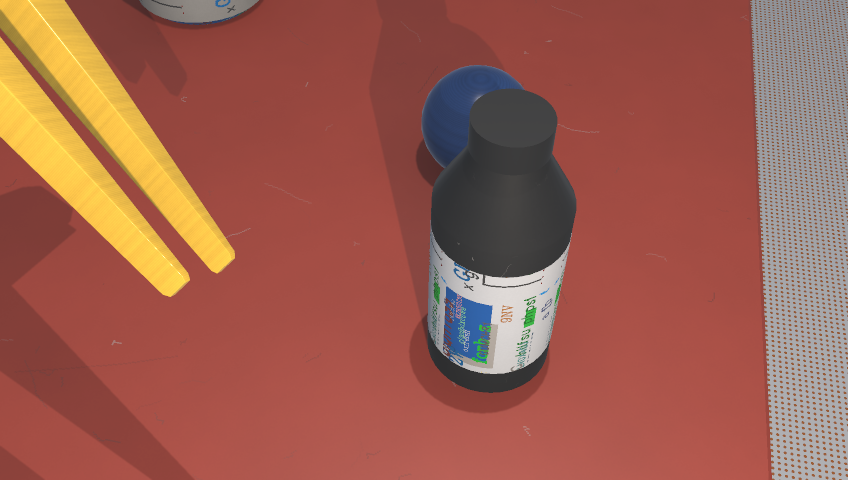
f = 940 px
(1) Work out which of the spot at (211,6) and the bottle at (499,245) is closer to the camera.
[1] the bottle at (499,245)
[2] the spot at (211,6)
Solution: [1]
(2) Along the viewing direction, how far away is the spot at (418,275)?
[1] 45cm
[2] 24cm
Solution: [1]
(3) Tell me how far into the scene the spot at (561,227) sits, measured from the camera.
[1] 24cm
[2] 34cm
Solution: [2]
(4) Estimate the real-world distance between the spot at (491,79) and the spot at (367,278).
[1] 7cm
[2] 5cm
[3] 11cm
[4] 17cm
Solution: [3]
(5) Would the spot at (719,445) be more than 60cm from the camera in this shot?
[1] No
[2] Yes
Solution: [1]
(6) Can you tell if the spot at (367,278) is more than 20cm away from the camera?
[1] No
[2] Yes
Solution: [2]
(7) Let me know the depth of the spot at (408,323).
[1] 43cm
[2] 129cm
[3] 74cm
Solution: [1]
